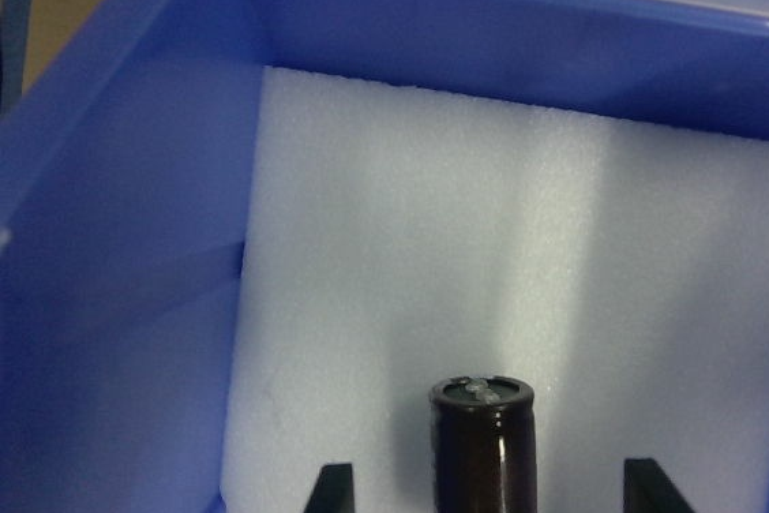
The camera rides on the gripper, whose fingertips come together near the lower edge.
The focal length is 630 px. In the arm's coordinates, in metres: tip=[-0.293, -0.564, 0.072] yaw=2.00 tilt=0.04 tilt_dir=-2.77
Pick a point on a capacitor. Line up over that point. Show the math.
Capacitor: at (483, 495)
Spot straight below the gripper: (482, 460)
Offset right in the image ≈ 0.001 m
Offset up in the image ≈ -0.010 m
Image right, in the arm's axes = (cos(yaw), sin(yaw)) = (cos(2.00), sin(2.00)) = (-0.416, 0.909)
Image up, in the arm's axes = (-sin(yaw), cos(yaw)) = (-0.909, -0.416)
Move = offset right × image right + offset up × image up = 0.001 × (-0.416, 0.909) + (-0.010) × (-0.909, -0.416) = (0.009, 0.005) m
Target = tip + move = (-0.293, -0.564) + (0.009, 0.005) = (-0.284, -0.559) m
Length of the move = √(0.009² + 0.005²) = 0.010 m
Already lined up (within 0.02 m)? 0.010 < 0.02, so yes
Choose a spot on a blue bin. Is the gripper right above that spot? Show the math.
Blue bin: at (122, 270)
Spot straight below the gripper: (482, 460)
Offset right in the image ≈ -0.078 m
Offset up in the image ≈ 0.059 m
Image right, in the arm's axes = (cos(yaw), sin(yaw)) = (cos(2.00), sin(2.00)) = (-0.416, 0.909)
Image up, in the arm's axes = (-sin(yaw), cos(yaw)) = (-0.909, -0.416)
Move = offset right × image right + offset up × image up = -0.078 × (-0.416, 0.909) + 0.059 × (-0.909, -0.416) = (-0.021, -0.095) m
Target = tip + move = (-0.293, -0.564) + (-0.021, -0.095) = (-0.314, -0.659) m
Length of the move = √((-0.021)² + (-0.095)²) = 0.097 m
Lined up (within 0.02 m)? 0.097 ≥ 0.02, so no
